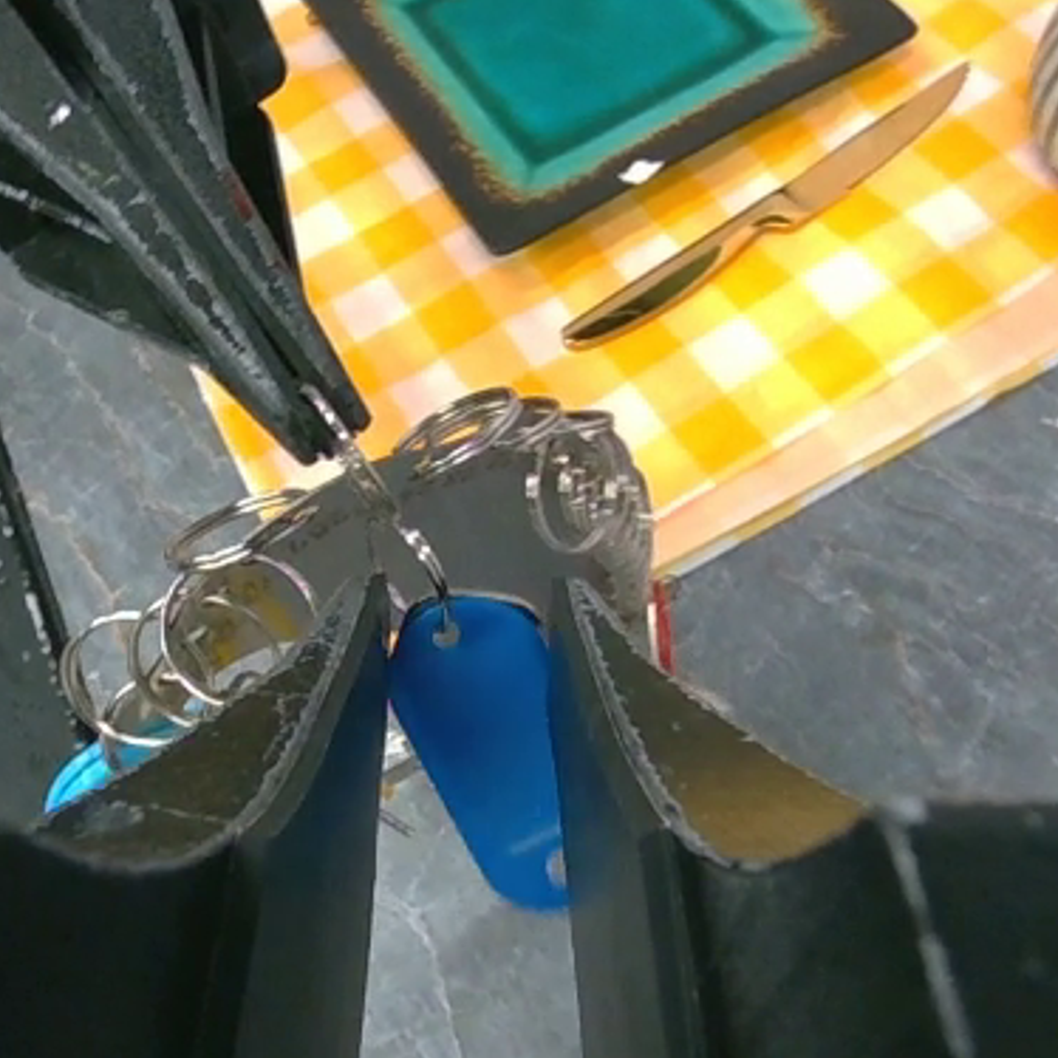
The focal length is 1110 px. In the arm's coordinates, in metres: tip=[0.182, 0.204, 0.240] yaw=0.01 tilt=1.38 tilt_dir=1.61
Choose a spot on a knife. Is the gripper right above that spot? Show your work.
Knife: pixel (889, 137)
Spot straight below the gripper: (470, 606)
Gap right in the picture ≈ 0.144 m
Gap up in the picture ≈ 0.281 m
Picture right, in the arm's axes = (cos(yaw), sin(yaw)) = (cos(0.01), sin(0.01)) = (1.000, 0.010)
Picture up, in the arm's axes = (-sin(yaw), cos(yaw)) = (-0.010, 1.000)
Move = gap right × picture right + gap up × picture up = 0.144 × (1.000, 0.010) + 0.281 × (-0.010, 1.000) = (0.141, 0.282) m
Target = tip + move = (0.182, 0.204) + (0.141, 0.282) = (0.323, 0.486) m
Distance to move = √(0.141² + 0.282²) = 0.315 m
Lined up (within 0.02 m)? 0.315 ≥ 0.02, so no
